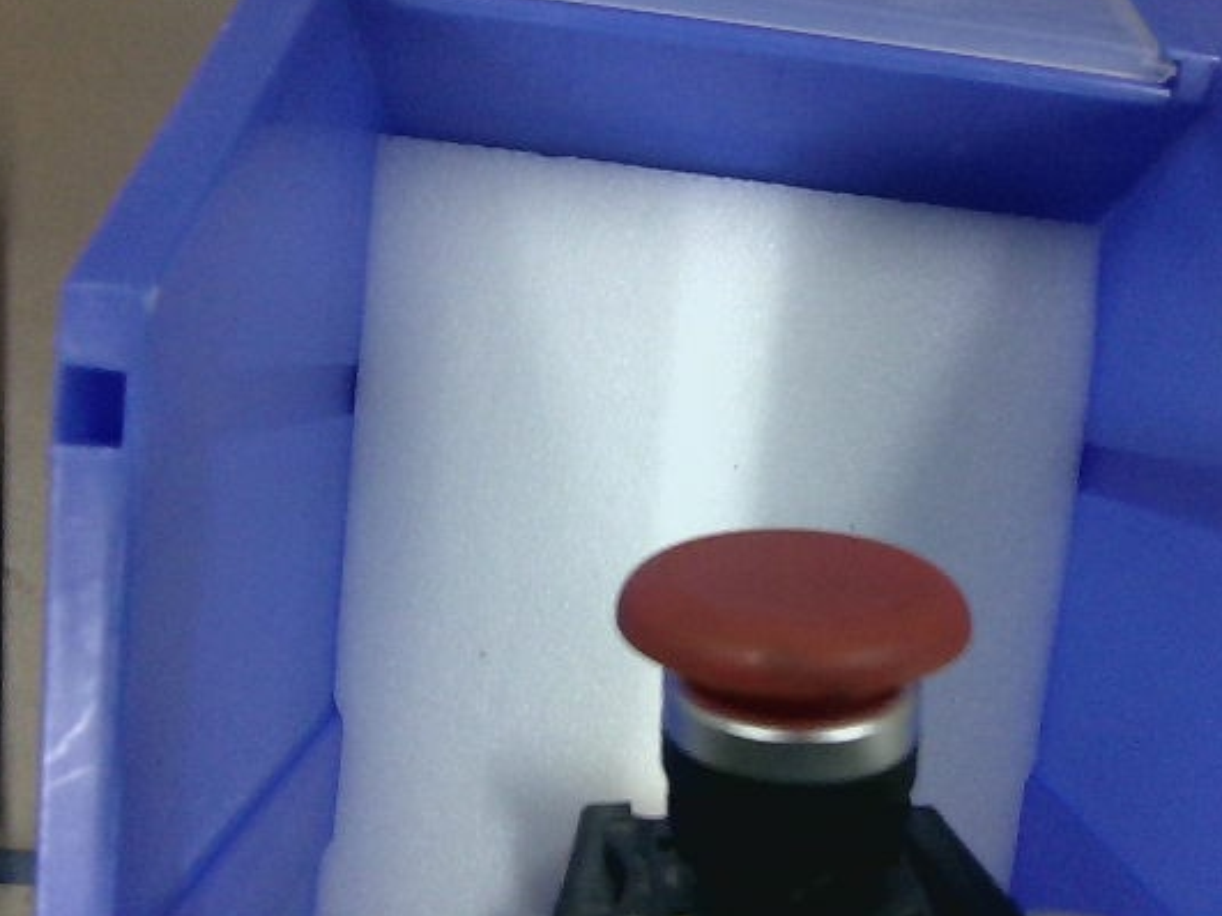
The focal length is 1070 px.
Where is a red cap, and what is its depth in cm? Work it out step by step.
Pixel: (788, 627)
Opposite edges: (620, 627), (970, 627)
Size in pixels = 970 - 620 = 350 px
Actual size ≈ 4.4 cm
Distance = focal length * actual size / size in pixels = 1070 * 4.4 / 350 = 13.5 cm
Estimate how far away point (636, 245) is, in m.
0.25
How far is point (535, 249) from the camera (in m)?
0.25
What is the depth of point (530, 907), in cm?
26.6
